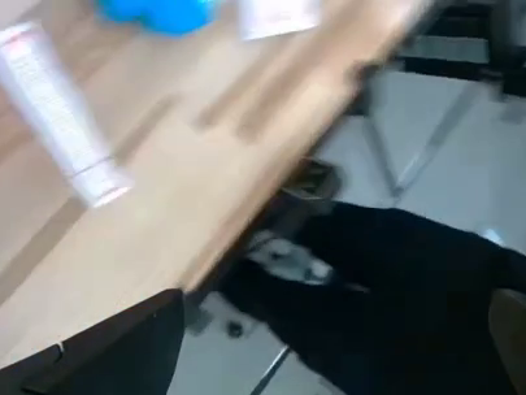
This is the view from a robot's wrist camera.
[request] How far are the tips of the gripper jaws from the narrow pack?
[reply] 18 centimetres
